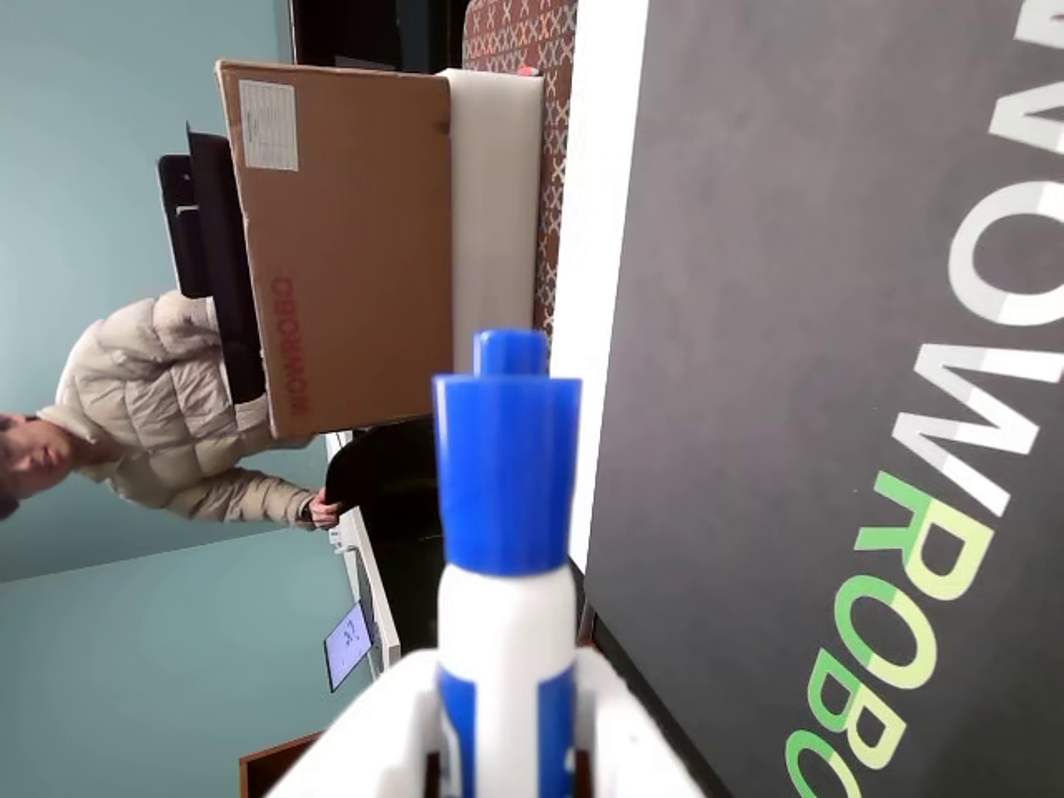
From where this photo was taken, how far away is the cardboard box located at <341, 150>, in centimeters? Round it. 55 centimeters
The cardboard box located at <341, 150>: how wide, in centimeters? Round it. 20 centimeters
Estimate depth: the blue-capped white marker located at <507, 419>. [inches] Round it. 3 inches
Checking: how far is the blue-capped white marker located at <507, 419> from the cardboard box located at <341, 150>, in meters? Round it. 0.56 meters
